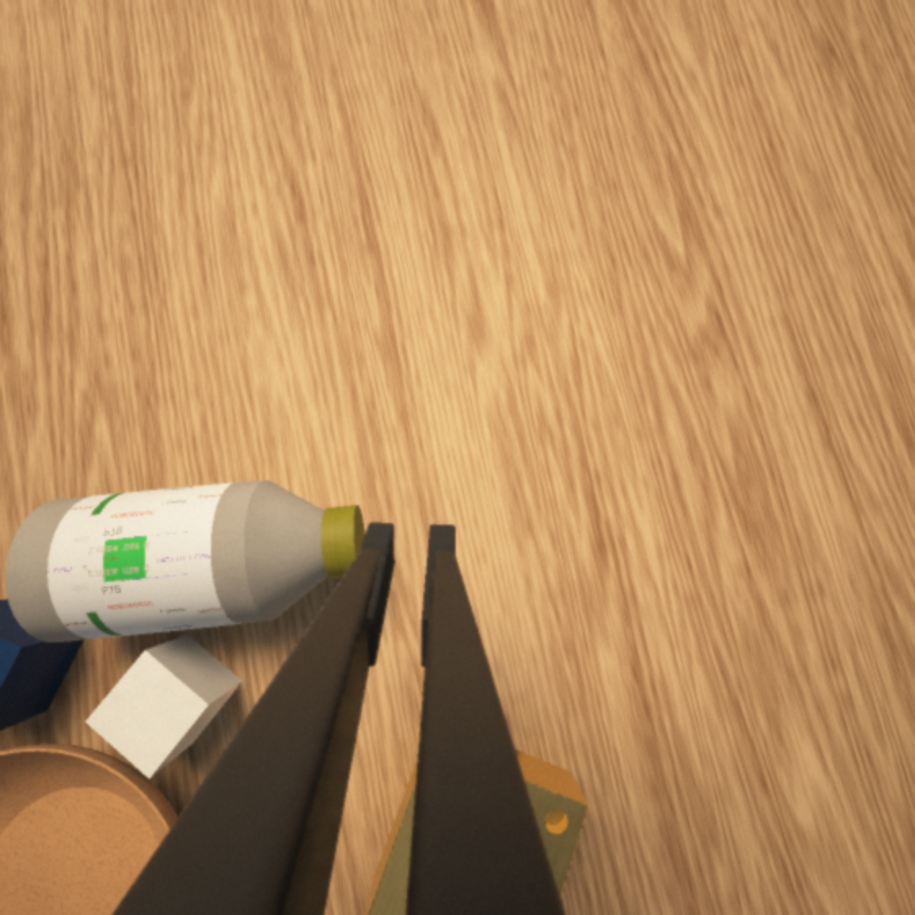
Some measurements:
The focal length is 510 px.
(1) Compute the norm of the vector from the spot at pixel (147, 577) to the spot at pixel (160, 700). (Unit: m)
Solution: 0.055
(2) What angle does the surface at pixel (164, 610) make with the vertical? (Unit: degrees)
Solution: 48
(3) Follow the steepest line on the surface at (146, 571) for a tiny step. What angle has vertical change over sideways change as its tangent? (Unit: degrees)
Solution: 8
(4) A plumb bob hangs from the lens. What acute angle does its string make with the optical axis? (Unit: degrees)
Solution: 9
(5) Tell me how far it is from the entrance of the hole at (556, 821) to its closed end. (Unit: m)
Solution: 0.006
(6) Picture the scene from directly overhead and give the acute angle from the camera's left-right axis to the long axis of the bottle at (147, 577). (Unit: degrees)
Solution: 6
